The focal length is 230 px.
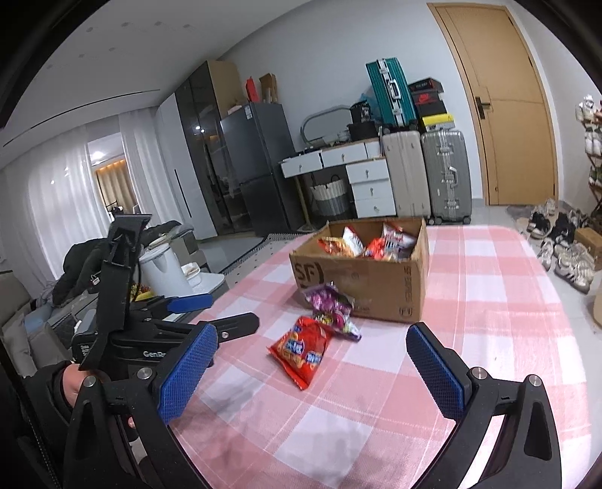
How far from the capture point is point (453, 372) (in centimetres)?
6.7

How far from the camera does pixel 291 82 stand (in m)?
2.227

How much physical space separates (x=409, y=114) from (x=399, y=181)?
636mm

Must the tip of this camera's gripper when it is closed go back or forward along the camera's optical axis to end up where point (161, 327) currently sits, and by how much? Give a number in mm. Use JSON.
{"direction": "forward", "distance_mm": 38}

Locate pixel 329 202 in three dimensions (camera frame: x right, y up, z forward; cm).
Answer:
(17.5, 58.2, 229.3)

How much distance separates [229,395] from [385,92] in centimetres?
226.2

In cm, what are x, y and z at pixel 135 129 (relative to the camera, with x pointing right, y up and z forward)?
(-294.8, 218.5, 252.7)

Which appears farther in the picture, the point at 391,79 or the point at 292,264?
the point at 391,79

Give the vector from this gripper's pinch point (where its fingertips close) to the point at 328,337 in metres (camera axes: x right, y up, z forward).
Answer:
(0.025, -0.085, 0.219)

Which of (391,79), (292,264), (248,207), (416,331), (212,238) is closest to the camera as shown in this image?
(416,331)

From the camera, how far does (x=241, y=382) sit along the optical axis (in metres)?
0.318

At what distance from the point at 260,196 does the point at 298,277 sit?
2.391 metres

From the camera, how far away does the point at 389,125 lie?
1725mm

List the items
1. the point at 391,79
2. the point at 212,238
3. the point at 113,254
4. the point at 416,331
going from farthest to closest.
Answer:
the point at 212,238 > the point at 391,79 > the point at 113,254 > the point at 416,331

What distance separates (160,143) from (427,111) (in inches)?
156.96

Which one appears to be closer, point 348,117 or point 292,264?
point 292,264

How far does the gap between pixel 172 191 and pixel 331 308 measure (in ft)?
13.230

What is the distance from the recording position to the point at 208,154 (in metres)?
2.740

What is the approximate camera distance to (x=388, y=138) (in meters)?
1.733

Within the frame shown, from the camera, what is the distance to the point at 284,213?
2543 millimetres

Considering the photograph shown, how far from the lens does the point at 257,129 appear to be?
2.184 meters

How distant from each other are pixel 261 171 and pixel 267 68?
1555 millimetres

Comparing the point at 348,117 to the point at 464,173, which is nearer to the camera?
the point at 464,173

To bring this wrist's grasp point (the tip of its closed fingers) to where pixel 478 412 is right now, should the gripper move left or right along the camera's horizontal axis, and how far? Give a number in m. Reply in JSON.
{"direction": "right", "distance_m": 0.050}

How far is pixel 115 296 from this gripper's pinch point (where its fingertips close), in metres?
0.174

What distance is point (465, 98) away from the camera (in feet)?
5.105

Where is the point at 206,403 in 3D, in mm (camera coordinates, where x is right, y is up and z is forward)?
(-163, -221, 280)
